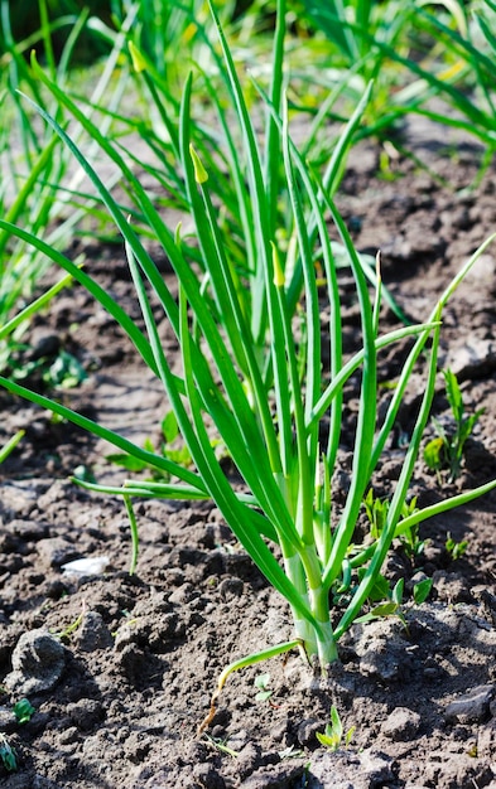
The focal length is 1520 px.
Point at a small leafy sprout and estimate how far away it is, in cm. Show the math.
Pixel: (451, 437)
Endpoints: (439, 483), (454, 374)
Size in pixels = √((454 - 439)² + (483 - 374)²) = 110 px
Real size ≈ 8.5 cm
Distance from the camera = focal length · real size / size in pixels = 1520 · 8.5 / 110 = 117.5 cm
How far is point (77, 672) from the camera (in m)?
1.047
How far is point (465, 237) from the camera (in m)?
1.522
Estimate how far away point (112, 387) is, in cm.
143.3
